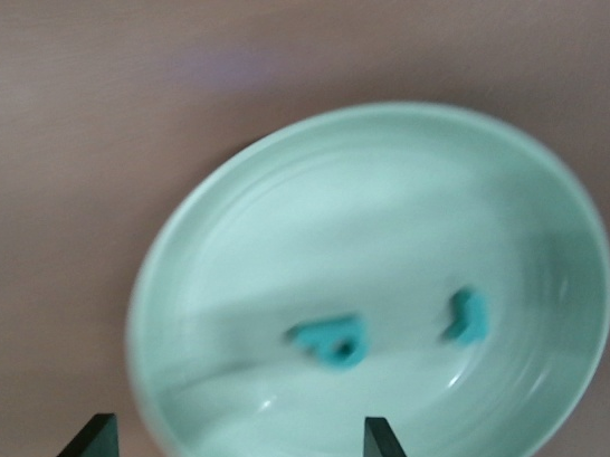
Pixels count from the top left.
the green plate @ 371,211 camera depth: 179mm.
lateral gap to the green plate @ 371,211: Right: 52mm.
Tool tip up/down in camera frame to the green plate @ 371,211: Up.
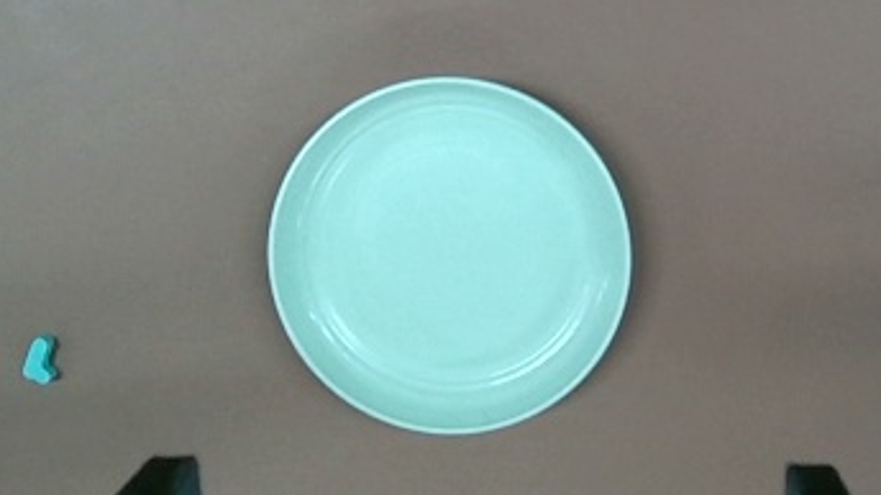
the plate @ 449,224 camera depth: 561mm.
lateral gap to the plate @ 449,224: Left: 52mm.
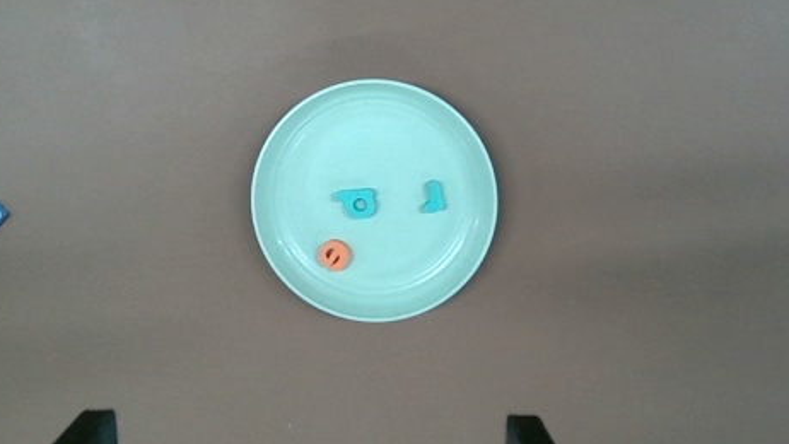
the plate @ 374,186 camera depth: 551mm.
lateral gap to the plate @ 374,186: Right: 26mm.
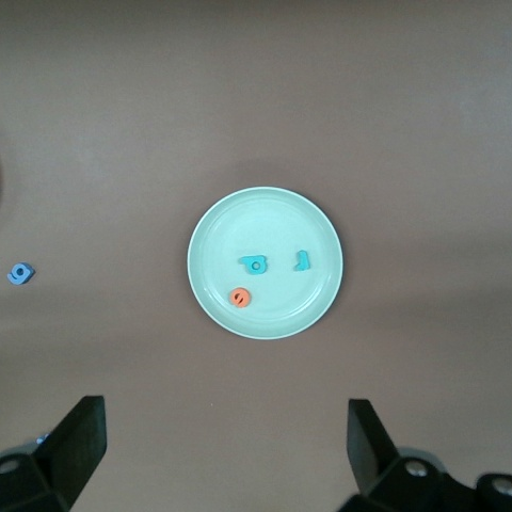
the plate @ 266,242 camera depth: 543mm.
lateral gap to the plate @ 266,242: Right: 26mm.
